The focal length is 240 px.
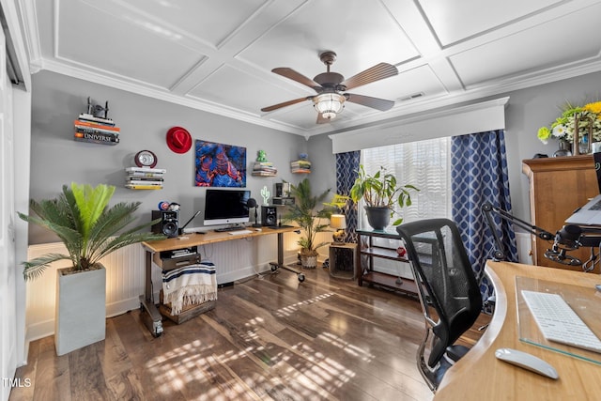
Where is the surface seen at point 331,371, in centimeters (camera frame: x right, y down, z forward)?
(22, 121, 171)

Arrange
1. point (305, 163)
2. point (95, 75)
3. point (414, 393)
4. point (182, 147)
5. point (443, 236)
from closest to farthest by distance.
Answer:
point (443, 236)
point (414, 393)
point (95, 75)
point (182, 147)
point (305, 163)

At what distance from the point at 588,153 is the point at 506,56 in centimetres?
104

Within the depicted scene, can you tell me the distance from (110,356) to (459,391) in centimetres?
235

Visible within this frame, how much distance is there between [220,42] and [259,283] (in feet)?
9.27

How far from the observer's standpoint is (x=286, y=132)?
14.1 feet

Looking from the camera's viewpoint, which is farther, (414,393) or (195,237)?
(195,237)

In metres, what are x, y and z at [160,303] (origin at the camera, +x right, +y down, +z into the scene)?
(-1.49, 1.10, 2.58)

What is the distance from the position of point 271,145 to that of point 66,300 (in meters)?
3.07

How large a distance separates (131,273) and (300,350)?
6.53 feet

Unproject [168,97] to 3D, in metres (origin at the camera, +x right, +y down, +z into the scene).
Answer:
(-1.57, -1.23, 2.89)

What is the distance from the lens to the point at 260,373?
5.54 ft

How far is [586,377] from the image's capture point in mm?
594

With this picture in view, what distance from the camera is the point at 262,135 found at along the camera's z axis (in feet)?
12.9

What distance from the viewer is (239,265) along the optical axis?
3.56 meters

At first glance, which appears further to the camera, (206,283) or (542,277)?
(206,283)

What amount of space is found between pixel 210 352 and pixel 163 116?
2575 millimetres

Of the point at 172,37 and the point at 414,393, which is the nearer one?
the point at 414,393

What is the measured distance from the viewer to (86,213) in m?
1.93

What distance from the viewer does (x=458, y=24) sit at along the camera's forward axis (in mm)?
1772

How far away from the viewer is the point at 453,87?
2.77 metres

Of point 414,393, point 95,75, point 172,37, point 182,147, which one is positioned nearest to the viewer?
point 414,393

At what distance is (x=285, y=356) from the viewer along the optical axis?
73.7 inches
